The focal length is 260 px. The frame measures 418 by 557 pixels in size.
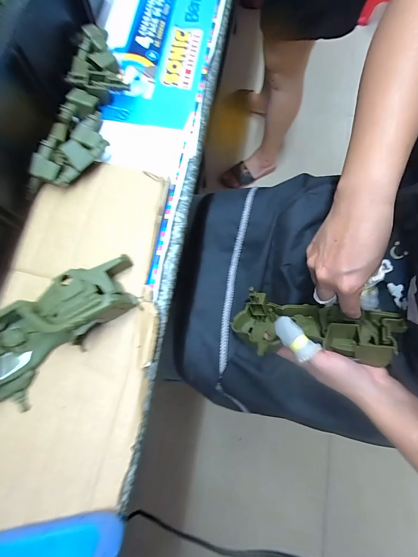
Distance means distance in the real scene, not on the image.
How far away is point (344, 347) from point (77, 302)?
0.912 ft

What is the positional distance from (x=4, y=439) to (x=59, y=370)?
0.225 feet

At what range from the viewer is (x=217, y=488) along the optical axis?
2.737 feet

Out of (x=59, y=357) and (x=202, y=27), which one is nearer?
(x=59, y=357)

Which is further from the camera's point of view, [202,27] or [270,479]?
[270,479]

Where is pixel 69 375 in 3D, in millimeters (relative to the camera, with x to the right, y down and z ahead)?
(-123, 85, 230)

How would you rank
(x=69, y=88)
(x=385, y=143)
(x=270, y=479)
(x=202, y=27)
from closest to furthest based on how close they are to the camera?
(x=385, y=143), (x=69, y=88), (x=202, y=27), (x=270, y=479)

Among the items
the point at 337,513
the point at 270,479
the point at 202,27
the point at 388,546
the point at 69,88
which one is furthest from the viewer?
the point at 270,479

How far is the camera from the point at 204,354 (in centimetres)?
36.3

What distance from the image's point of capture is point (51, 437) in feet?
0.723

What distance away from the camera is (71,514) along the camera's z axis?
20.6 centimetres

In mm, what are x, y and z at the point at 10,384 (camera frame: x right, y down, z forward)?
(-165, 88, 218)

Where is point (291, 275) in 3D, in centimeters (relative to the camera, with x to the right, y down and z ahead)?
(11.4, -0.4, 36.2)

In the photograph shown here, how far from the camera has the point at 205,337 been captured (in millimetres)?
368

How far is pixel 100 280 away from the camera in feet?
0.740

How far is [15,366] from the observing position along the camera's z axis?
0.220m

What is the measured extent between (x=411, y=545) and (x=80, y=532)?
3.097 feet

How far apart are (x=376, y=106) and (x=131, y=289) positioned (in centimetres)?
27.1

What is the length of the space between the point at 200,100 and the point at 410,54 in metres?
0.197

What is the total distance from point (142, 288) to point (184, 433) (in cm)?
89.4

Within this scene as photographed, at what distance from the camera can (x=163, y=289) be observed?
25.5cm

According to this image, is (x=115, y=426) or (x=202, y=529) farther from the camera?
(x=202, y=529)

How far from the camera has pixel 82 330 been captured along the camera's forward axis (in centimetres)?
21.1
